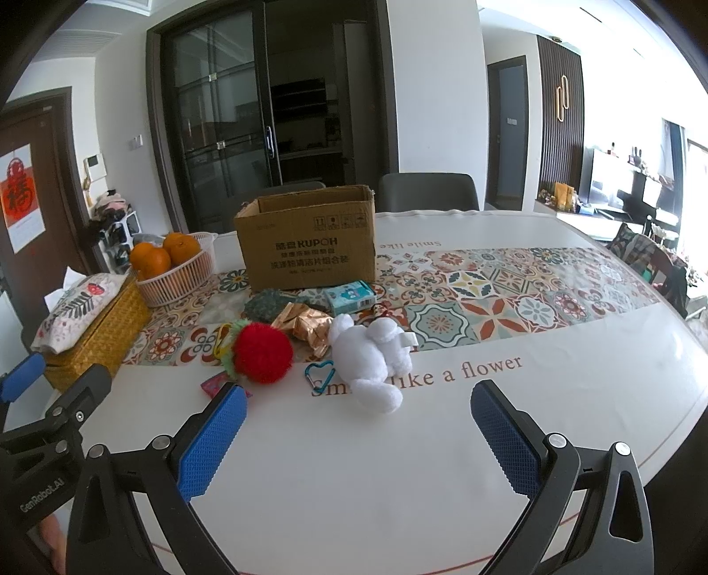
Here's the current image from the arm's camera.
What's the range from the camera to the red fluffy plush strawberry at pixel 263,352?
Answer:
About 11.4 inches
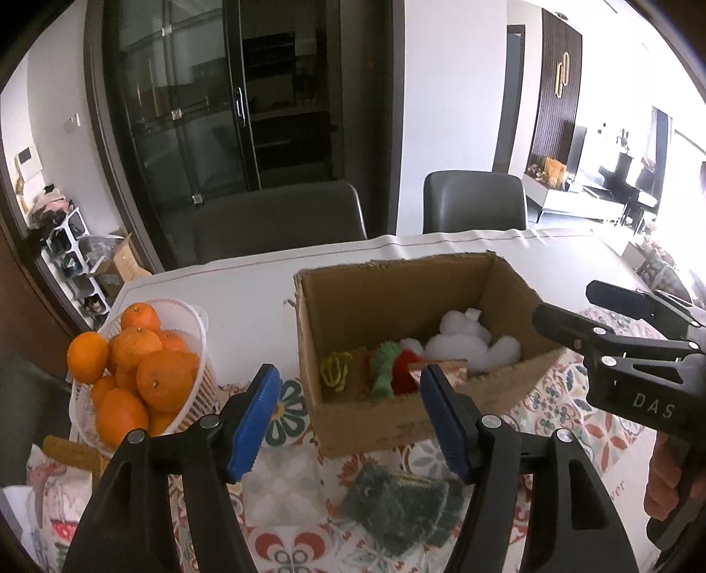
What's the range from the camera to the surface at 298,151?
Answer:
About 106.7 inches
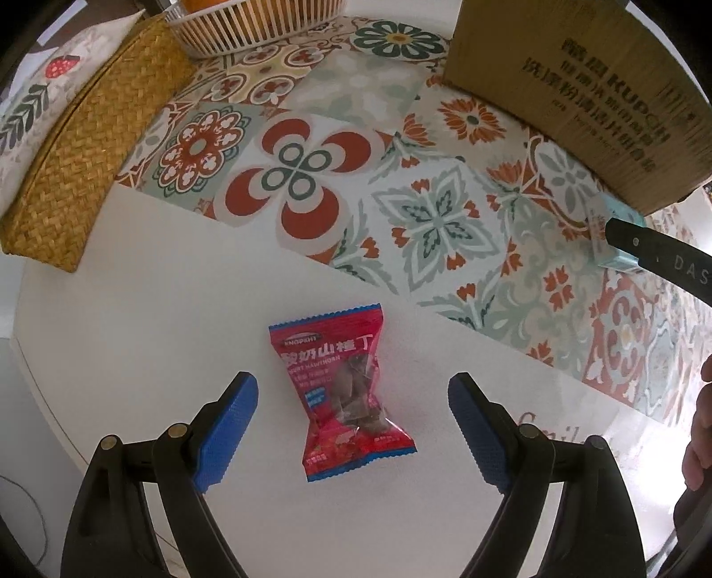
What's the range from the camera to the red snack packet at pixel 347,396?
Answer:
About 4.5 inches
